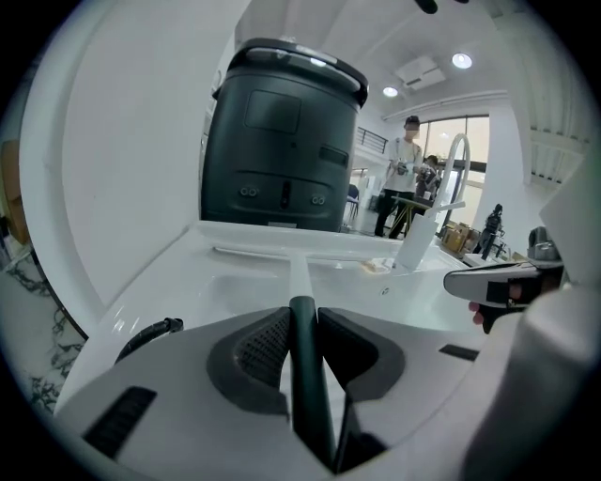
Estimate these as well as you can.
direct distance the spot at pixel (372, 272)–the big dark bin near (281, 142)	41.4 centimeters
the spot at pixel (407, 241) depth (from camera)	26.5 centimeters
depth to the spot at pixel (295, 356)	8.6 centimeters
